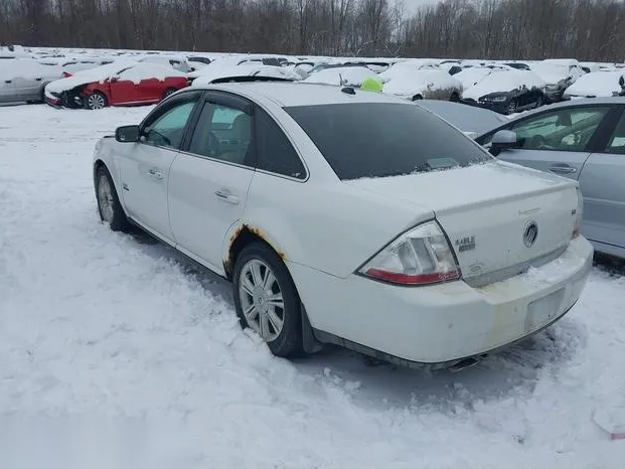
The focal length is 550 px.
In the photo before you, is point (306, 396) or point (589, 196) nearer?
point (306, 396)

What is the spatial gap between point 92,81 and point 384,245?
54.7 feet

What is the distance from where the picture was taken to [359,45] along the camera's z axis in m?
64.3

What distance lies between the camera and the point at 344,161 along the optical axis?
10.4 feet

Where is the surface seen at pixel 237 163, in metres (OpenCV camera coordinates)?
(-0.49, -0.46, 3.61)

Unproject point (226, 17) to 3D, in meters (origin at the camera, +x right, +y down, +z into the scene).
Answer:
(-9.30, -23.56, 59.90)

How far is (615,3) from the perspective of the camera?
5737 cm

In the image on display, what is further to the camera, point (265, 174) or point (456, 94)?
point (456, 94)

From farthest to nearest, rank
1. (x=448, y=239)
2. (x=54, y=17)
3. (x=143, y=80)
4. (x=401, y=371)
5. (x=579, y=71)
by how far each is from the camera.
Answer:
1. (x=54, y=17)
2. (x=579, y=71)
3. (x=143, y=80)
4. (x=401, y=371)
5. (x=448, y=239)

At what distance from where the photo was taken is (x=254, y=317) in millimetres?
3533

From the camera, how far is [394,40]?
2608 inches

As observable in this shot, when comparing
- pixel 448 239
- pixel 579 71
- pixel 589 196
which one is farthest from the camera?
pixel 579 71

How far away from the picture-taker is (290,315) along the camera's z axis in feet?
10.3

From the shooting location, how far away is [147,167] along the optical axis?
460 cm

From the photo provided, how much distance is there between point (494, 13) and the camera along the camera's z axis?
64287 millimetres

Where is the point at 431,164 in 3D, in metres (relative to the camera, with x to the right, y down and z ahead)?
(0.72, -0.43, 3.37)

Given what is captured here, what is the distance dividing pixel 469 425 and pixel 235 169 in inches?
81.1

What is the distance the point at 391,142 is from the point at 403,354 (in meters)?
1.42

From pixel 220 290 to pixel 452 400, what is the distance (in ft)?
6.63

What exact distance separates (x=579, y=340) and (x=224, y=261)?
2.40 metres

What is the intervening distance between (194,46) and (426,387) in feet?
200

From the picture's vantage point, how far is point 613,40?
55.2 meters

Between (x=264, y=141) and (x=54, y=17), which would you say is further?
(x=54, y=17)
